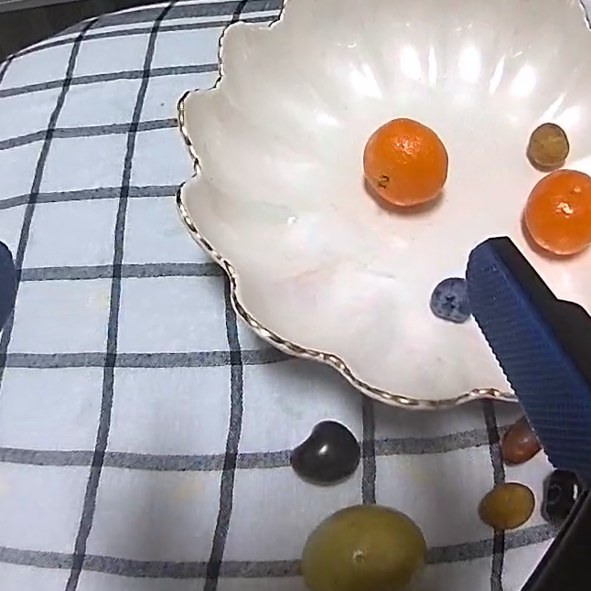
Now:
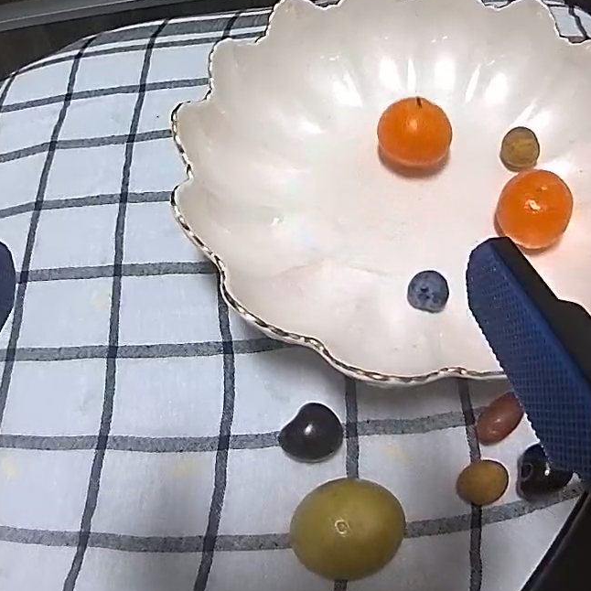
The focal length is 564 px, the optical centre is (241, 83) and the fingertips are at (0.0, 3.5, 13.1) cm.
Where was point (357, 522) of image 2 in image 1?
[377, 554]
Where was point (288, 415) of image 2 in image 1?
[301, 434]
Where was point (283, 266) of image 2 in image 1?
[295, 270]
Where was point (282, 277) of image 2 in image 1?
[294, 282]
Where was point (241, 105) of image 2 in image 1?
[251, 94]
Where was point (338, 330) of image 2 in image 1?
[355, 342]
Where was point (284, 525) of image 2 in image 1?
[294, 551]
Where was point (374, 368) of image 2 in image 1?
[399, 389]
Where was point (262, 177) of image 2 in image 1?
[274, 172]
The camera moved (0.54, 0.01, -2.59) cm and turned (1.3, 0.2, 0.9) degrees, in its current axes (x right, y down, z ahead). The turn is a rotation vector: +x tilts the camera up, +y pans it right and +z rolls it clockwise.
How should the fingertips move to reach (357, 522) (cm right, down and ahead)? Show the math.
In image 1: (377, 554)
Lens distortion: too large to triangulate
Estimated depth ~ 16.6 cm
Right of the camera ~ 4.5 cm
Down from the camera ~ 17.0 cm
Offset = (right, down, depth) - fingertips = (4.5, 17.0, 16.6) - (0.0, 3.5, 13.1) = (4.5, 13.5, 3.5) cm
Between the fingers? no
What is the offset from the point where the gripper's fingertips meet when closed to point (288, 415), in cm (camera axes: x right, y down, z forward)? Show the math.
In image 1: (301, 434)
Lens distortion: too large to triangulate
Estimated depth ~ 24.2 cm
Right of the camera ~ 2.3 cm
Down from the camera ~ 16.3 cm
Offset = (right, down, depth) - fingertips = (2.3, 16.3, 24.2) - (0.0, 3.5, 13.1) = (2.3, 12.8, 11.1) cm
Between the fingers? no
